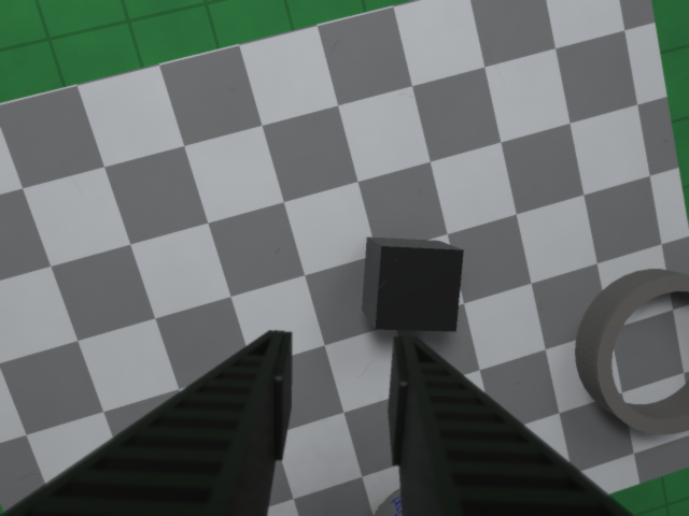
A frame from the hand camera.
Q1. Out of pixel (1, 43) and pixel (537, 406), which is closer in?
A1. pixel (1, 43)

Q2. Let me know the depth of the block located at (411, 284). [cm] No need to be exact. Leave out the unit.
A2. 29

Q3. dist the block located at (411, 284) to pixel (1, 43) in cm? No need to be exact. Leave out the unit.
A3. 23

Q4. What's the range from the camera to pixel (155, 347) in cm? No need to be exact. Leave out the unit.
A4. 32

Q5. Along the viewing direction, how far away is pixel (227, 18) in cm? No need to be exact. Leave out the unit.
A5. 30

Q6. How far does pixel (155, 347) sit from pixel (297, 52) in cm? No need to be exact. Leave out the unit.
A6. 17

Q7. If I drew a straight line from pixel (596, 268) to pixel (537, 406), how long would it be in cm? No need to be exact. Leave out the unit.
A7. 9

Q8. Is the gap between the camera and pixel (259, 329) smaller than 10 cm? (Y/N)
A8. N.

